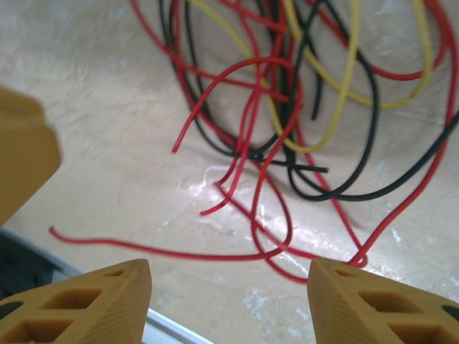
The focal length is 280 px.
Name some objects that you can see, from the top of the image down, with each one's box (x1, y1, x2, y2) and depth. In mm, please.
yellow wire: [283, 0, 433, 109], 144 mm
yellow wire: [187, 0, 360, 153], 143 mm
red wire: [49, 0, 459, 284], 197 mm
black wire: [159, 0, 328, 173], 183 mm
black wire: [295, 6, 323, 120], 164 mm

